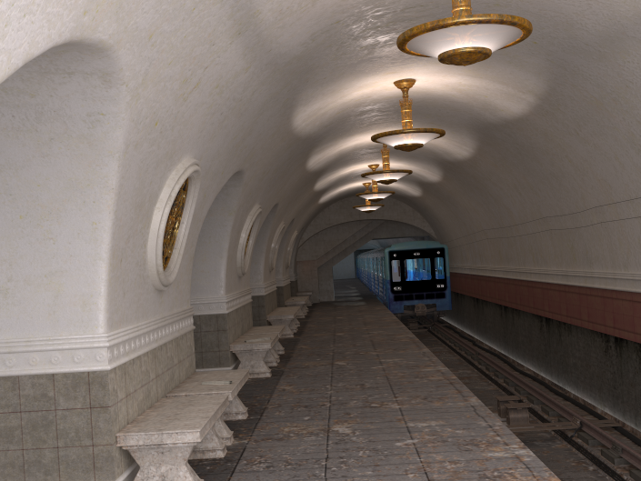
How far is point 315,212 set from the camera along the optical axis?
2784 cm

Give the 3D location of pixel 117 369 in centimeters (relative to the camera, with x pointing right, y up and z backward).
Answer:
(-149, -95, -587)

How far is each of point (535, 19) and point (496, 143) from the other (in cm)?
592

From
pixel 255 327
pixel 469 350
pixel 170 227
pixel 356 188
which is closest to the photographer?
pixel 170 227

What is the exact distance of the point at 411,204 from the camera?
29132mm

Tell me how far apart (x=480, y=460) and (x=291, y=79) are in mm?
4389

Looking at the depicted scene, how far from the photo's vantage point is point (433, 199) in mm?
24560

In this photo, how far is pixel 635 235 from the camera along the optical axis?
34.5ft

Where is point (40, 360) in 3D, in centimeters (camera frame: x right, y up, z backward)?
(-198, -85, -566)

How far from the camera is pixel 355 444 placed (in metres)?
7.13

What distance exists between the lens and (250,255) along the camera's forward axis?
13790 millimetres

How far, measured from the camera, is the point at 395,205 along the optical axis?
3018 cm

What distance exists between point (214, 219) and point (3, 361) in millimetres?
5899

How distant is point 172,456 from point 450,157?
1240 cm

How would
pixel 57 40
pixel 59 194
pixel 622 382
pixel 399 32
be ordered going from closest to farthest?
pixel 57 40, pixel 59 194, pixel 399 32, pixel 622 382

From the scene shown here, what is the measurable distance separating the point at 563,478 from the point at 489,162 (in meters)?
7.16

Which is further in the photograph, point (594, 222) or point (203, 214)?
point (594, 222)

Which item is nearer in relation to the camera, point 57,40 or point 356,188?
point 57,40

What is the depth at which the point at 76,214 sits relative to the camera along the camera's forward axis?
555 centimetres

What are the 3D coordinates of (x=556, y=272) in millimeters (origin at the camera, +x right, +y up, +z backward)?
(4244, -573, -14515)

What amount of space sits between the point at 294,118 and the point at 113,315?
5.28 meters

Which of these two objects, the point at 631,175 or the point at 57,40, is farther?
the point at 631,175

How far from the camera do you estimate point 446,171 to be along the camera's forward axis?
18922 millimetres
